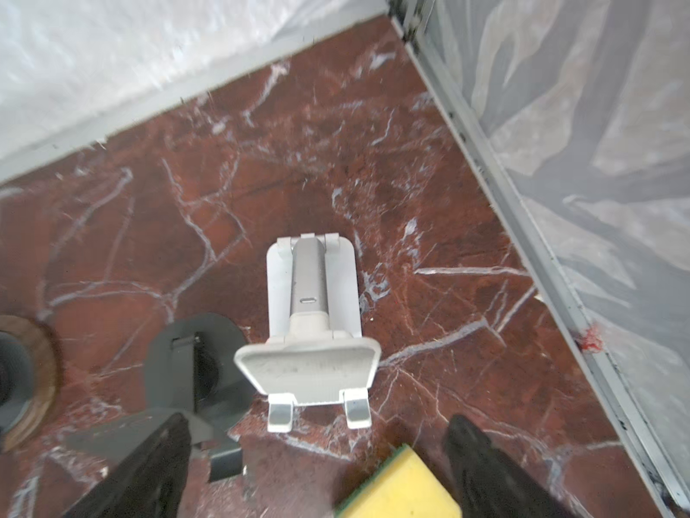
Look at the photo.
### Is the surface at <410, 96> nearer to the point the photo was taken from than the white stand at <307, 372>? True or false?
false

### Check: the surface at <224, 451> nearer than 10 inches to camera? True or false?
true

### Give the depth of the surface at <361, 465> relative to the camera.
8.1 inches

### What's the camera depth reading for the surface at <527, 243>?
11.3 inches

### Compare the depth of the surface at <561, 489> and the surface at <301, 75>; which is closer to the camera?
the surface at <561, 489>

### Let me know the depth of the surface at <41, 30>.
7.3 inches

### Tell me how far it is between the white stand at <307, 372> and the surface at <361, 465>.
4.2 inches

